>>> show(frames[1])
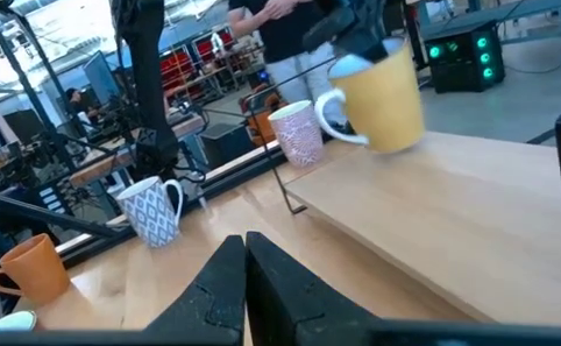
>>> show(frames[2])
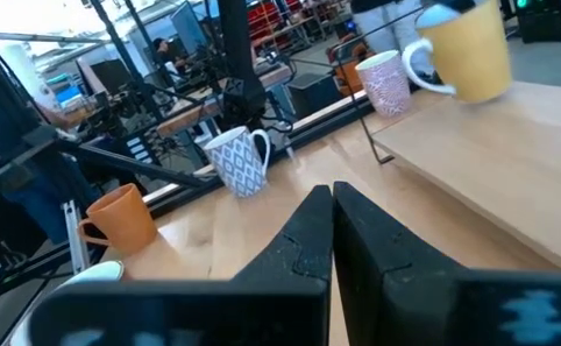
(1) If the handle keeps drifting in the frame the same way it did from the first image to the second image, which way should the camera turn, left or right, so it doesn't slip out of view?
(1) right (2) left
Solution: 1
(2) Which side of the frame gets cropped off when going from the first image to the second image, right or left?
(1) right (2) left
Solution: 1
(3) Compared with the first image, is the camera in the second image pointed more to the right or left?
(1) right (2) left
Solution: 2
